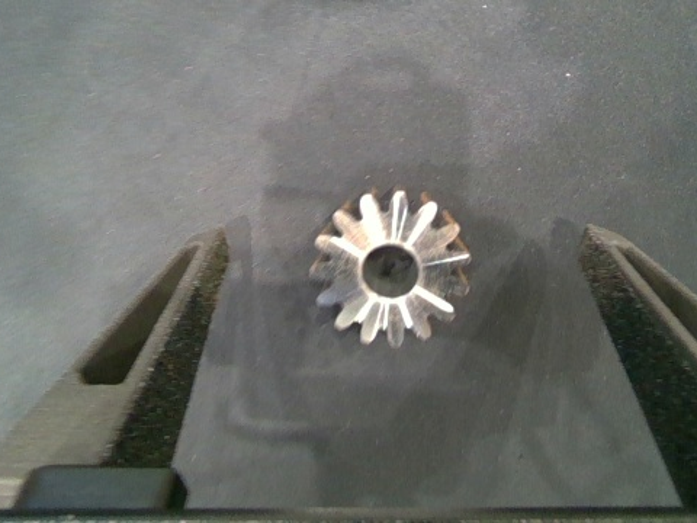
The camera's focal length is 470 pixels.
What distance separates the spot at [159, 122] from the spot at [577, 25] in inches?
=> About 4.9 in
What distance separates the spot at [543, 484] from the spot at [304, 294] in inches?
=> About 4.2 in
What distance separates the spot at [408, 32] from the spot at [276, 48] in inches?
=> About 1.5 in
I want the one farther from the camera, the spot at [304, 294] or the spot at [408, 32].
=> The spot at [304, 294]
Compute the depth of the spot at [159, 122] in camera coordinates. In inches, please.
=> About 5.7 in
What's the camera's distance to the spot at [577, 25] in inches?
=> About 5.0 in
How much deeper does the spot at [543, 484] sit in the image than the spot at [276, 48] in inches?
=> About 1.0 in
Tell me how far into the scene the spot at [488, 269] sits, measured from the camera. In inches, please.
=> About 5.7 in
